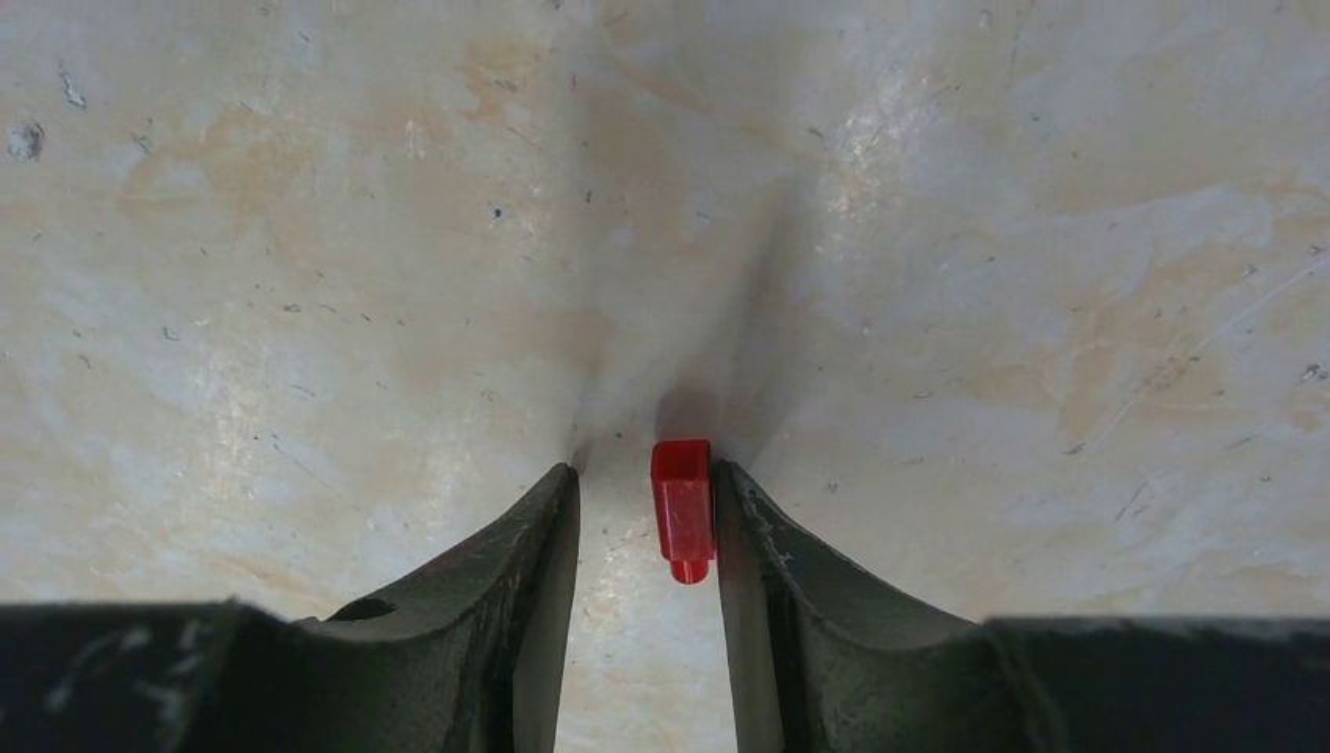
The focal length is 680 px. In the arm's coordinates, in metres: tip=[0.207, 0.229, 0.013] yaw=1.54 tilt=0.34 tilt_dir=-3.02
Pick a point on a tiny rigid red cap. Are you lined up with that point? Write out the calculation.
Tiny rigid red cap: pixel (681, 458)
Where the gripper would land: (647, 474)
Error right in the picture ≈ 0.007 m
Error up in the picture ≈ 0.008 m
Picture right, in the arm's axes = (cos(yaw), sin(yaw)) = (cos(1.54), sin(1.54)) = (0.031, 1.000)
Picture up, in the arm's axes = (-sin(yaw), cos(yaw)) = (-1.000, 0.031)
Move = error right × picture right + error up × picture up = 0.007 × (0.031, 1.000) + 0.008 × (-1.000, 0.031) = (-0.008, 0.007) m
New position = tip + move = (0.207, 0.229) + (-0.008, 0.007) = (0.199, 0.236) m
Length of the move = √((-0.008)² + 0.007²) = 0.011 m
Lined up (within 0.02 m)? 0.011 < 0.02, so yes
